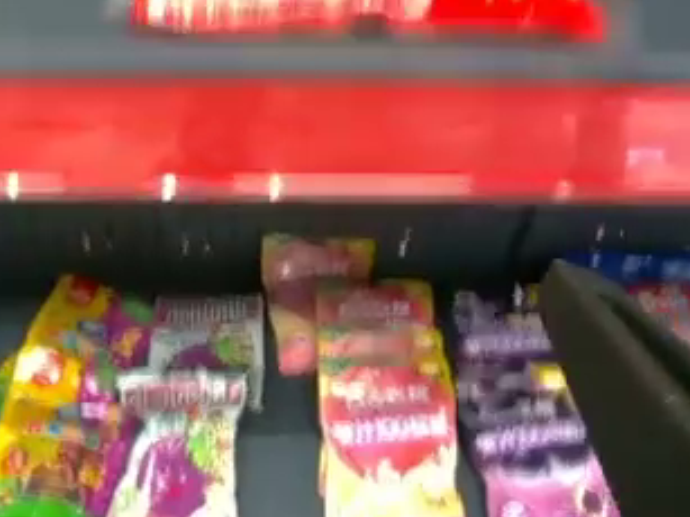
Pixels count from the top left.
(1) How far is point <167, 282> from where the picture was taken?
(a) 1780 mm (b) 1143 mm (c) 733 mm
Solution: c
(2) How far is point <19, 169> from where the picture was taken?
(a) 634 mm (b) 256 mm (c) 403 mm
Solution: b
(3) How far is point <7, 381> from where the picture was taken?
(a) 280 mm (b) 60 mm (c) 605 mm (d) 130 mm
Solution: c
(4) How far is point <266, 19> from where the picture was taken?
(a) 148 mm (b) 282 mm
Solution: b
(5) How far is point <576, 84> from where the picture was taken?
(a) 286 mm (b) 402 mm
Solution: a
(6) How far is point <522, 79> from where the picture was taken?
(a) 281 mm (b) 33 mm (c) 67 mm (d) 137 mm
Solution: a
(7) What's the distance to point <340, 122> from the camera position?
(a) 272 mm (b) 132 mm
Solution: a
(8) For the log: distance between point <7, 381> and point <576, 84>?
(a) 256 mm (b) 517 mm (c) 127 mm (d) 63 mm
Solution: b
